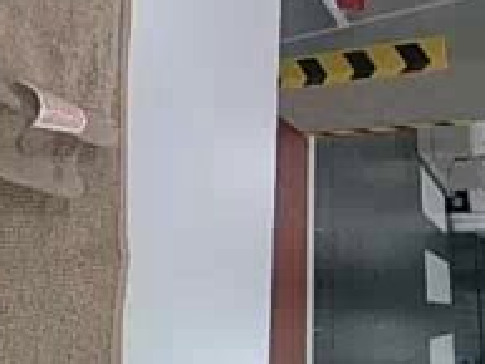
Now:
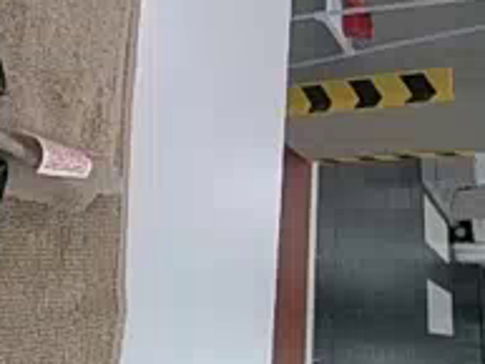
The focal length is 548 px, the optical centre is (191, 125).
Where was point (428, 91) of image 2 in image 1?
[423, 61]
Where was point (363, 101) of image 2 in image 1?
[357, 73]
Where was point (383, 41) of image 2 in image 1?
[375, 12]
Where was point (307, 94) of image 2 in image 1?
[302, 67]
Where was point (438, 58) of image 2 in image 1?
[431, 28]
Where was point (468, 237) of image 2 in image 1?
[465, 207]
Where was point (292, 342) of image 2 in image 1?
[293, 313]
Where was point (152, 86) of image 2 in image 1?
[146, 45]
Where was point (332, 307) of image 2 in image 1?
[332, 278]
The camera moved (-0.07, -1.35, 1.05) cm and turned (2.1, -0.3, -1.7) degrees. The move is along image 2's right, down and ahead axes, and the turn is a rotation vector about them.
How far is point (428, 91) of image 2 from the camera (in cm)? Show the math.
In image 1: (423, 61)
Lens distortion: small
Without the rotation = (423, 61) rotated by (-2.1, 0.3, 1.7) degrees = (427, 88)
Parallax in y = 88 - 91 = -3 px, too small to triangulate
Depth by eye ≈ 193.3 cm
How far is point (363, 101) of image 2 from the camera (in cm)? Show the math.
In image 1: (357, 73)
Lens distortion: small
Without the rotation = (357, 73) rotated by (-2.1, 0.3, 1.7) degrees = (361, 98)
Parallax in y = 98 - 101 = -3 px, too small to triangulate
Depth by eye ≈ 206.0 cm
